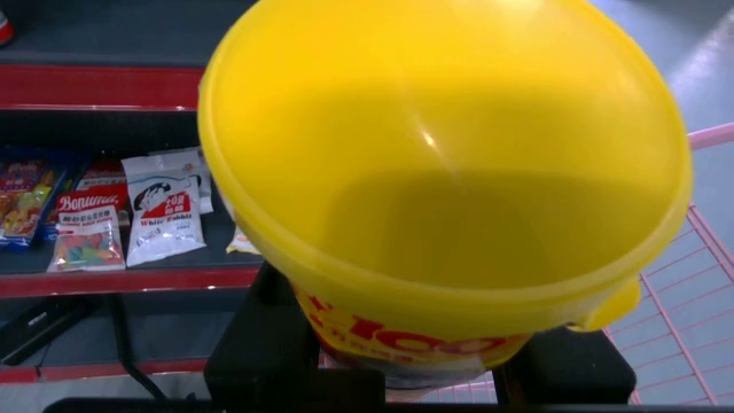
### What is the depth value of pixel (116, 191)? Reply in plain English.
The camera is separated from pixel (116, 191) by 28.3 inches.

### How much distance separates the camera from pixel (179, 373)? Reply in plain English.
Seen from the camera, pixel (179, 373) lies at a depth of 39.3 inches.

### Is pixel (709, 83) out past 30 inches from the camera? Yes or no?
yes

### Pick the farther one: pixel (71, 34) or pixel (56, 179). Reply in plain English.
Comparing pixel (56, 179) and pixel (71, 34), the more distant object is pixel (56, 179).

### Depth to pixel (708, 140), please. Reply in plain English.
The camera is separated from pixel (708, 140) by 19.2 inches.

